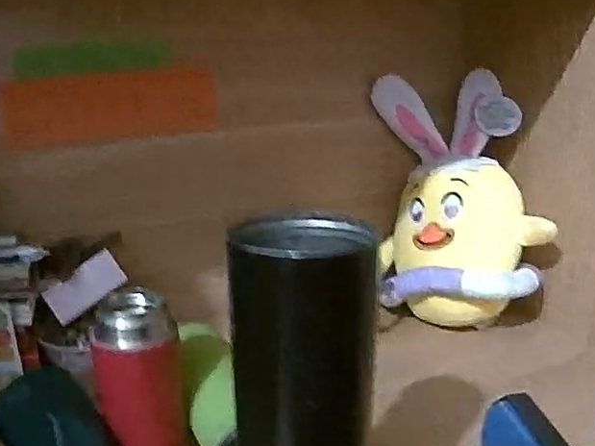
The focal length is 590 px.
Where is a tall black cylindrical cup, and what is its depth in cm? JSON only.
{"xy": [300, 272], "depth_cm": 21.5}
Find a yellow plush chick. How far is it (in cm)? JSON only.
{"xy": [460, 237], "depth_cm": 55.3}
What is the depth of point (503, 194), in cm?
55.6
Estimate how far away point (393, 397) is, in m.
0.49
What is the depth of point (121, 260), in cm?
58.7
